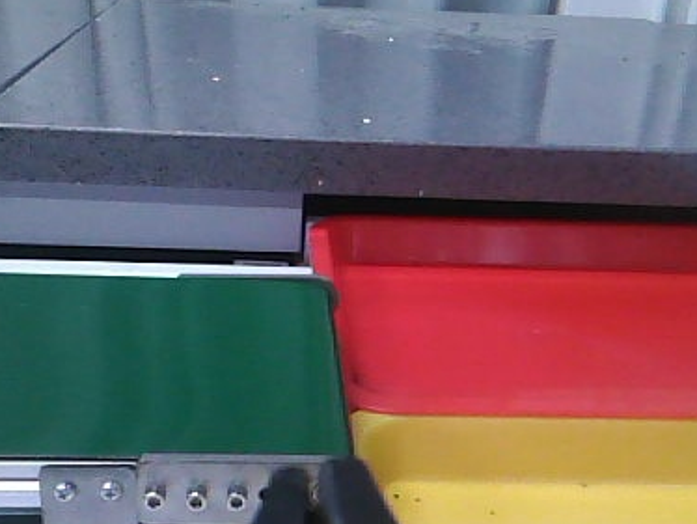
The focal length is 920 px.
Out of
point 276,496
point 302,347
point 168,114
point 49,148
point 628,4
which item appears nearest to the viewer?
point 276,496

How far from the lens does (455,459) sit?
42.4 cm

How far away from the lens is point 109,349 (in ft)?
1.265

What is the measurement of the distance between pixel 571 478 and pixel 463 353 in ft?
0.412

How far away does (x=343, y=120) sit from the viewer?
2.110 ft

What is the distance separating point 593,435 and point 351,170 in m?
0.254

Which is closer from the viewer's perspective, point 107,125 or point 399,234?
point 107,125

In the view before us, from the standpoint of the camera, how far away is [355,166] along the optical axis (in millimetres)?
605

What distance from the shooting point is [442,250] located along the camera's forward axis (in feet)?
2.112

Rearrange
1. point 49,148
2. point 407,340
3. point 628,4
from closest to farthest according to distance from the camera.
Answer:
point 407,340 → point 49,148 → point 628,4

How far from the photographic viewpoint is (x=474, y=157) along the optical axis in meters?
0.607

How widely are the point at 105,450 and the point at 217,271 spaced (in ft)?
1.011

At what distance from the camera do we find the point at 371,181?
2.001 ft

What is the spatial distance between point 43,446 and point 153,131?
31.0cm

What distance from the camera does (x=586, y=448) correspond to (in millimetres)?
426

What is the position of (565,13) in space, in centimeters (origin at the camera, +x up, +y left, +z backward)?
(31.4, -27.5, -119.1)

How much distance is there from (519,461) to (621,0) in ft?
2.982

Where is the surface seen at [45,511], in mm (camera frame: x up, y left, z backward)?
(-88, 107, -319)

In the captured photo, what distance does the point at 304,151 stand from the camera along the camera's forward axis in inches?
23.59

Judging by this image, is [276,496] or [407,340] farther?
[407,340]

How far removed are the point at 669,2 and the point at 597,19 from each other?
4.25 inches

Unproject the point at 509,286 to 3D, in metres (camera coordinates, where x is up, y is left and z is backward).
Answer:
(-0.016, -0.109, -0.625)

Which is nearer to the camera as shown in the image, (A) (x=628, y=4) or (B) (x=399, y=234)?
(B) (x=399, y=234)
